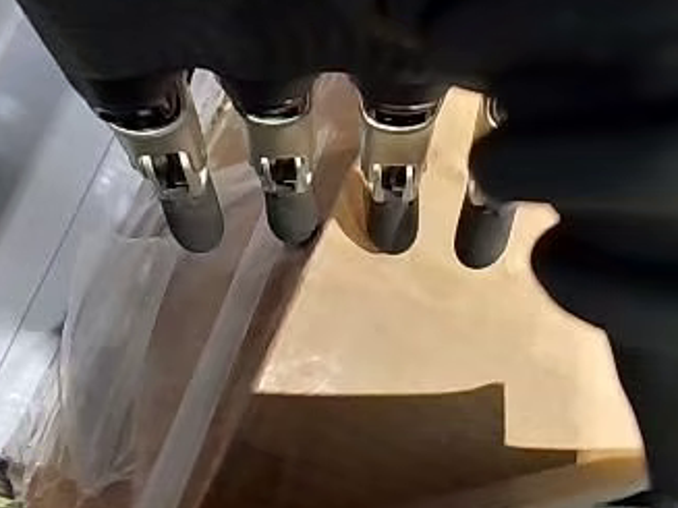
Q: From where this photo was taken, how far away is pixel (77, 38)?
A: 90 mm
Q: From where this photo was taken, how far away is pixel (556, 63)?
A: 59 mm
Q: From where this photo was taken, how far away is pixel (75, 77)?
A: 101 mm
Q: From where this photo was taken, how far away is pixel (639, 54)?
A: 54 mm
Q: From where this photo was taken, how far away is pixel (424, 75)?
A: 93 mm
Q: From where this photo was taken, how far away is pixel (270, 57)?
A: 90 mm
